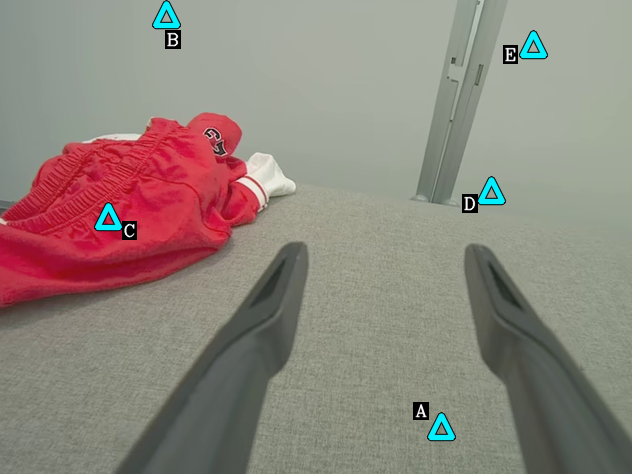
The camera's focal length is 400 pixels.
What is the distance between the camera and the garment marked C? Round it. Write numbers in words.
Thirty-two centimetres.
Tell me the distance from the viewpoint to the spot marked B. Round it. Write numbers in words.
Seventy-one centimetres.
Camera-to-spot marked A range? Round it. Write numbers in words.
Twenty-one centimetres.
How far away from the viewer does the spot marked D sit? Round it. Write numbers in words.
Seventy-five centimetres.
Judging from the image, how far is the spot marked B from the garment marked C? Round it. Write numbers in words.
Fifty-four centimetres.
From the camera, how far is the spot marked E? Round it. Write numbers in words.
Sixty-one centimetres.
